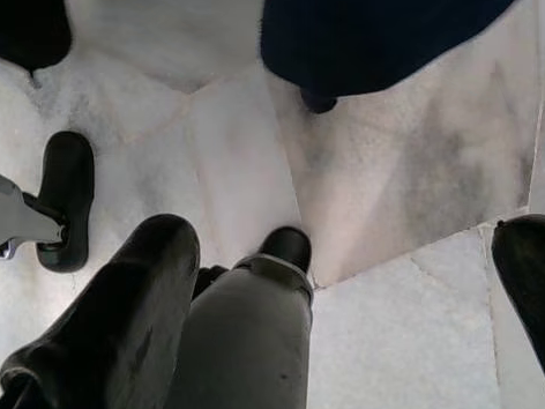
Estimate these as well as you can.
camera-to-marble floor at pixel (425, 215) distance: 61.1 cm
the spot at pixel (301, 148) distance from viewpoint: 61.4 cm
